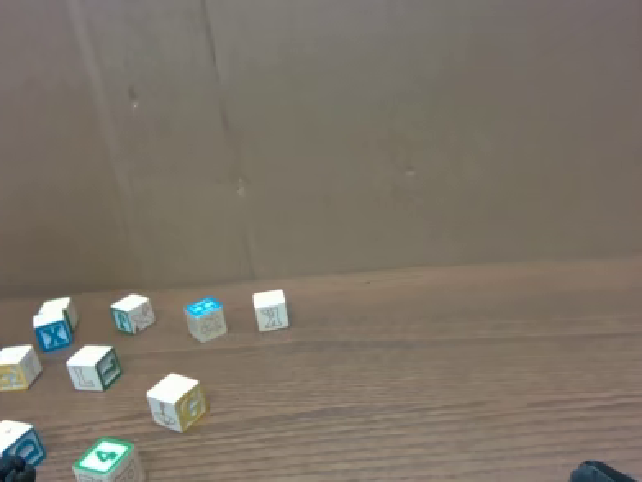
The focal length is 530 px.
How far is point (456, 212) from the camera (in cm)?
59.5
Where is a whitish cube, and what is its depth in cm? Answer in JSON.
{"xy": [13, 368], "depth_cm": 48.1}
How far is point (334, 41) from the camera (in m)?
0.535
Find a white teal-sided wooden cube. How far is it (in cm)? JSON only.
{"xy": [108, 468], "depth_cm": 33.5}
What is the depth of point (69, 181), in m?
0.633
